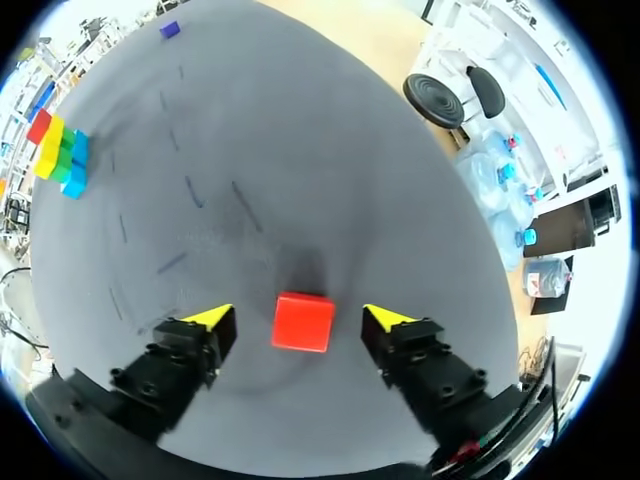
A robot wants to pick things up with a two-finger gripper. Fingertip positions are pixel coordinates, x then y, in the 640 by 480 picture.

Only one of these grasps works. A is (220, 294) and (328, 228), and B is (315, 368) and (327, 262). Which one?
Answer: B

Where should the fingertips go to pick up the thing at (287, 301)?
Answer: [[261, 310], [343, 321]]

